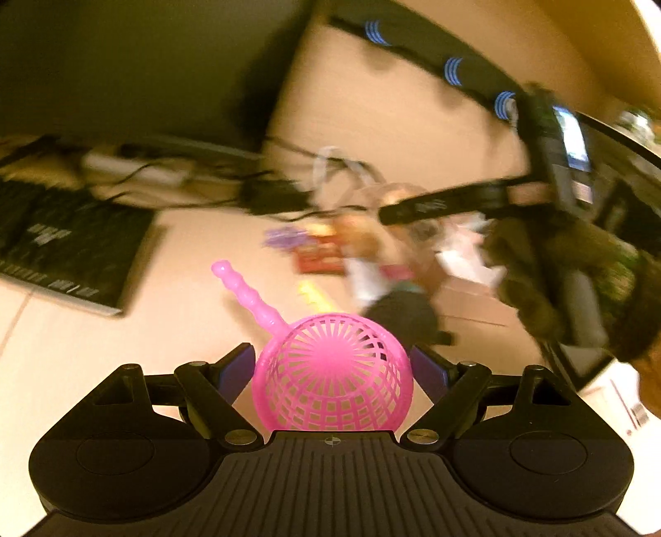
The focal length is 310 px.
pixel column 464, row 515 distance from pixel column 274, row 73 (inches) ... 14
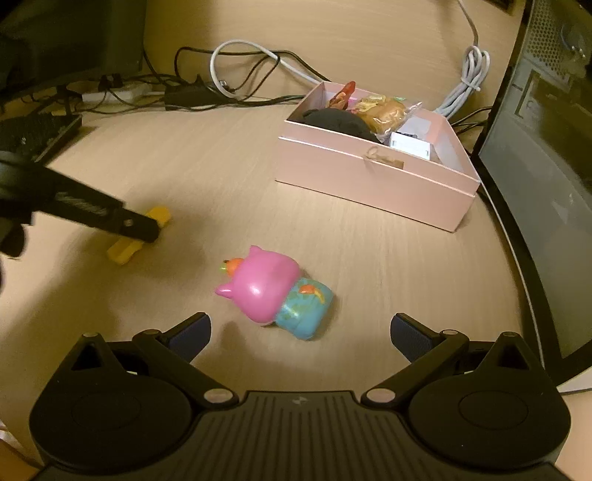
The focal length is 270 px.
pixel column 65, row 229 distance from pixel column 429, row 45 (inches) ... 21
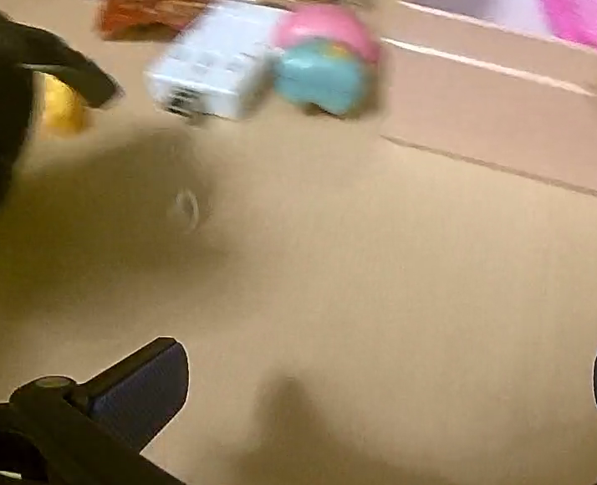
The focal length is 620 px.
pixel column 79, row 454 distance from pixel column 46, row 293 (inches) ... 6
